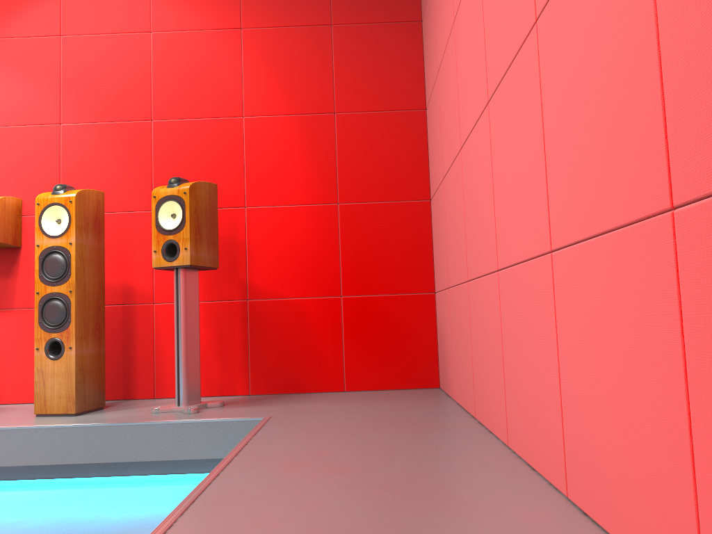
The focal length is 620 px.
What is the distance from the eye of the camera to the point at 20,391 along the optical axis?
128 inches

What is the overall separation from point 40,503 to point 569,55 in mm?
2291

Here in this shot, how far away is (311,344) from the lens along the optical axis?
3255 millimetres

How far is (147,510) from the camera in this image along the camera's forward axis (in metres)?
2.12

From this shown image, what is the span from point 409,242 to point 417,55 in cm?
103

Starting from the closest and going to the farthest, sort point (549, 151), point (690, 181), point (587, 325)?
point (690, 181)
point (587, 325)
point (549, 151)

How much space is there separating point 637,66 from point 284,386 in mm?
2656

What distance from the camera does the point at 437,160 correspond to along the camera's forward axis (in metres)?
2.98

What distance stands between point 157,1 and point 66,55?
58 centimetres

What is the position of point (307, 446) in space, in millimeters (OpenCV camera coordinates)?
(-146, 541, 1857)

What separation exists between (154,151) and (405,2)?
5.26 feet

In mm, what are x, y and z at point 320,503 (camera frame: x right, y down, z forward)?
(-74, 489, 1273)

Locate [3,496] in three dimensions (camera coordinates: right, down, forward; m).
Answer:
(-1.35, 0.88, 2.37)

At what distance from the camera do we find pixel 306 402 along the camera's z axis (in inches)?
113

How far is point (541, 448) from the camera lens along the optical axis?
1.41m

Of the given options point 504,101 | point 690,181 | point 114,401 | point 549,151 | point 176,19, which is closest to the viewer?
point 690,181

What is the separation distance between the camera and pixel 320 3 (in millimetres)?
3414

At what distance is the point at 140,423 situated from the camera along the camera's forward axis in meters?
2.45

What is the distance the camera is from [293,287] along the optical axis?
3283 millimetres

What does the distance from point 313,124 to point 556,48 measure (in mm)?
2270

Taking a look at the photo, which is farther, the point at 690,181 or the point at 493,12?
the point at 493,12

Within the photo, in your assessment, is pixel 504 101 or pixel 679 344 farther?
pixel 504 101

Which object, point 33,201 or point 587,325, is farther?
point 33,201
